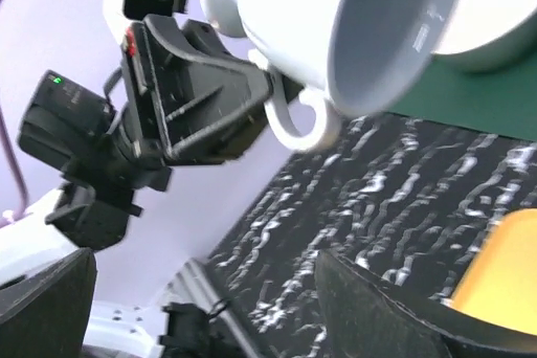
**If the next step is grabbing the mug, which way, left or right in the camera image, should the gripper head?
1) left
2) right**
2) right

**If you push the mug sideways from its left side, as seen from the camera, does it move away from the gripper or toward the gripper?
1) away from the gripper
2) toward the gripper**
1) away from the gripper

